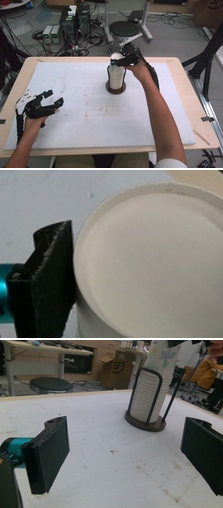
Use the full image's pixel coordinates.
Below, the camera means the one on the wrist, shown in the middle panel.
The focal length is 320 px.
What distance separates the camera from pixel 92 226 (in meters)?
0.099

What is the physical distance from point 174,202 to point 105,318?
44 mm

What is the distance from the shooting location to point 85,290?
0.289 ft

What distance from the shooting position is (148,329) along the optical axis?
0.082 meters

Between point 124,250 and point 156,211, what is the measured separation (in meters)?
0.018

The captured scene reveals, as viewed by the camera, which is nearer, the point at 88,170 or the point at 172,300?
the point at 172,300

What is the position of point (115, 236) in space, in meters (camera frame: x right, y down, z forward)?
(0.002, -0.005, 0.098)

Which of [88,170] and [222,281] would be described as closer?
[222,281]

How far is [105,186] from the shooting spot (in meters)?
0.366

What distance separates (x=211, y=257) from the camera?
3.64 inches

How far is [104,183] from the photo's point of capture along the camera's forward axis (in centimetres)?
36.8

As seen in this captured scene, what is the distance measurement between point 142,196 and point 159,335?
4.6 cm

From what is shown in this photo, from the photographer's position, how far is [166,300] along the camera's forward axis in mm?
86

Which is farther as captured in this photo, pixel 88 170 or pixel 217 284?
pixel 88 170

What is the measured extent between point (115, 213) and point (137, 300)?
0.100 feet

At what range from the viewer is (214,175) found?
0.396 meters

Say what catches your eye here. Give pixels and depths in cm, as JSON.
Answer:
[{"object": "top cup", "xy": [165, 277], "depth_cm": 9.0}]

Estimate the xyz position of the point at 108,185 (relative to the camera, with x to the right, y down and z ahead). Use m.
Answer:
(-0.002, -0.078, 0.367)
